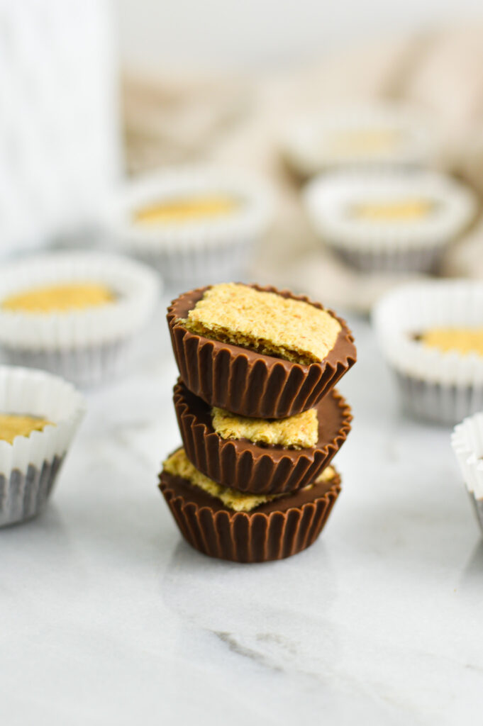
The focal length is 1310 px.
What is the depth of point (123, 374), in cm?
47.8
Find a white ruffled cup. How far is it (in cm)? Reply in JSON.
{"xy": [389, 234], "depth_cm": 53.6}
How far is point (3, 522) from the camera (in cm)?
37.1
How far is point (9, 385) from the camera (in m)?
0.394
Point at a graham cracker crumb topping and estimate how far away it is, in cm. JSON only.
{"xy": [264, 323], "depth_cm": 32.7}
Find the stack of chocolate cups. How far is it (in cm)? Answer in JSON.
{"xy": [246, 461], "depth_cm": 33.0}
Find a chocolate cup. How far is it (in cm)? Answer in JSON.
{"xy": [254, 369], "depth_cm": 31.7}
